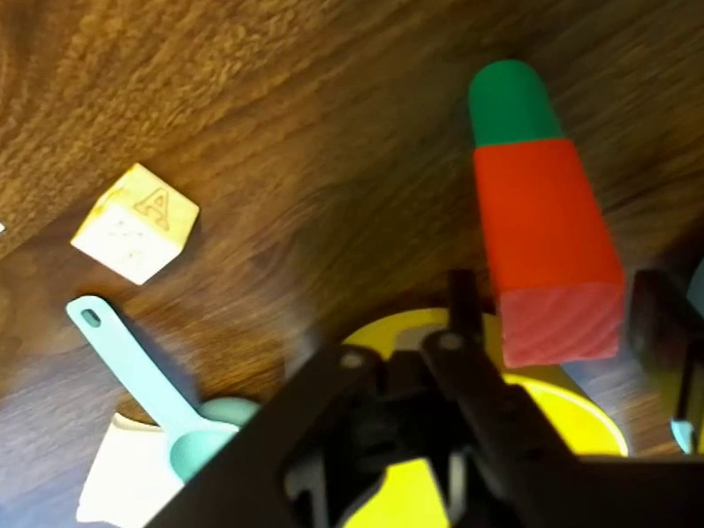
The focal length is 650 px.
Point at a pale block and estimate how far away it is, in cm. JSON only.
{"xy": [132, 235], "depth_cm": 24.8}
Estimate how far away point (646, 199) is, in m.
0.28
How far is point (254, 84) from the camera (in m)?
0.24
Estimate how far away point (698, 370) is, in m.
0.13
